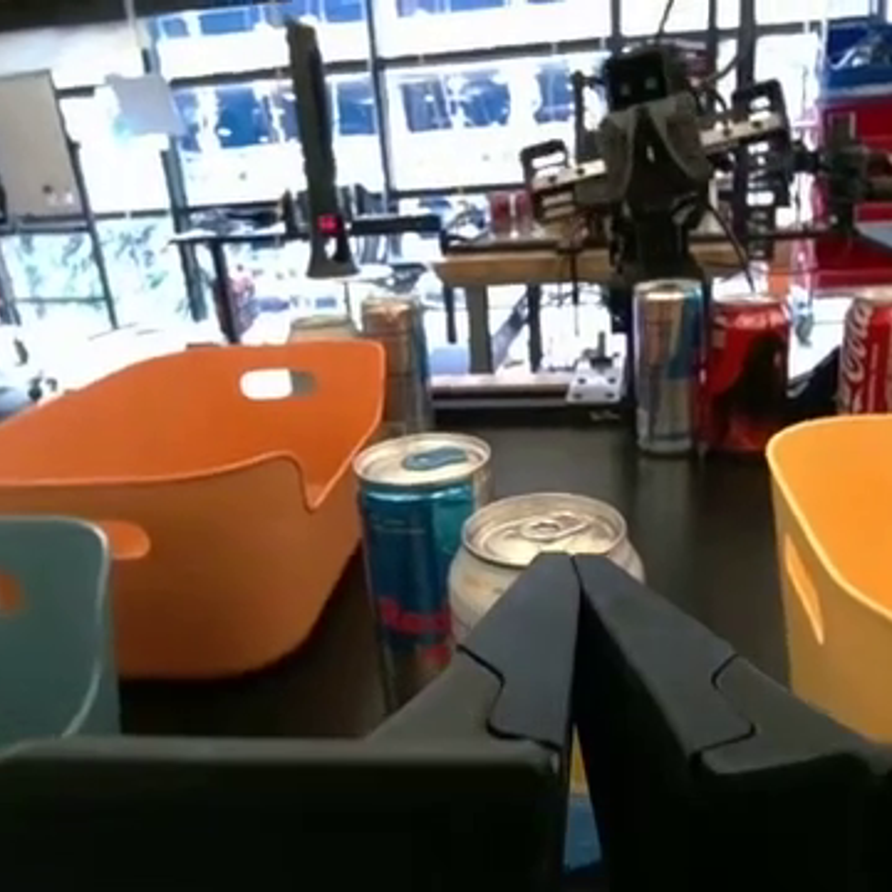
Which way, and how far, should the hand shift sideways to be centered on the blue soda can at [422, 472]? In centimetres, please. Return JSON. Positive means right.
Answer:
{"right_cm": -3.9}
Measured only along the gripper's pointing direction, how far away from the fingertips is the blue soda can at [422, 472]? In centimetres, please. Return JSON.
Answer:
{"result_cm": 17.9}
